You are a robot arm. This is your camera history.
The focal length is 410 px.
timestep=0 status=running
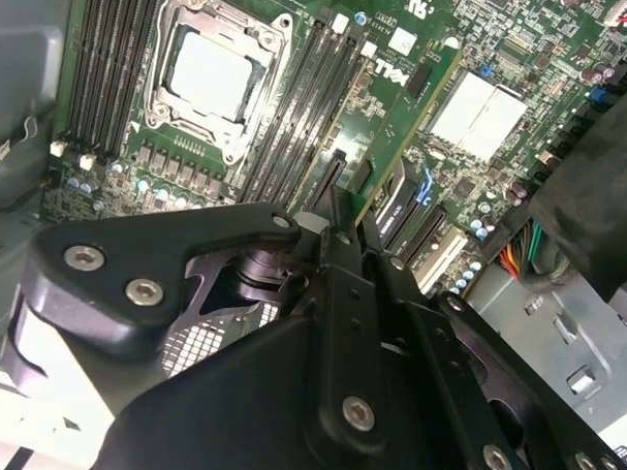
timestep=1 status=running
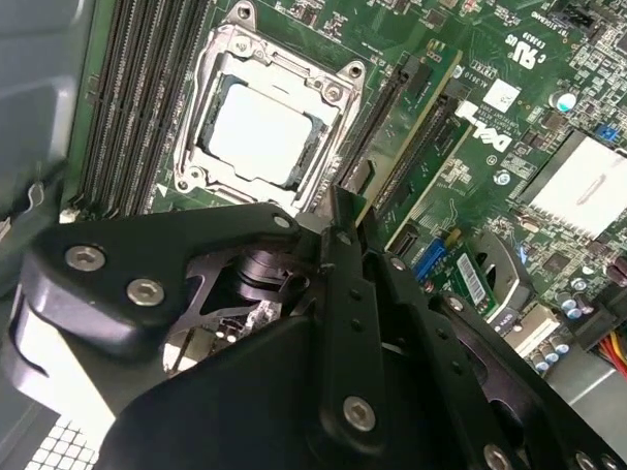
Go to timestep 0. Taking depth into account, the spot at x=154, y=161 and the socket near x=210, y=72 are 76 millimeters apart.
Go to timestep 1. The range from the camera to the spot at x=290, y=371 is 74 millimeters.
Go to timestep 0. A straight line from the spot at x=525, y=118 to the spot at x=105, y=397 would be 275 millimeters long.
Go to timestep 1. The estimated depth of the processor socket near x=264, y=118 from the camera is 198 millimeters.
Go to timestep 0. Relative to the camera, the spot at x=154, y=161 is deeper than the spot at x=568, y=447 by 202 millimeters.
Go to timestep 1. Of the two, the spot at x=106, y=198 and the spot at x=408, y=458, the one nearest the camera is the spot at x=408, y=458.
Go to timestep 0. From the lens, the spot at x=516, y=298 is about 273 millimeters away.
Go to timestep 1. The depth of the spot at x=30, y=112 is 184 millimeters.
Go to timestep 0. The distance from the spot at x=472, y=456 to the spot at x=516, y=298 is 237 millimeters.
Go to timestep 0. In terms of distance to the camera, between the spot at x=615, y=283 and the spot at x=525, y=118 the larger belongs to the spot at x=525, y=118.
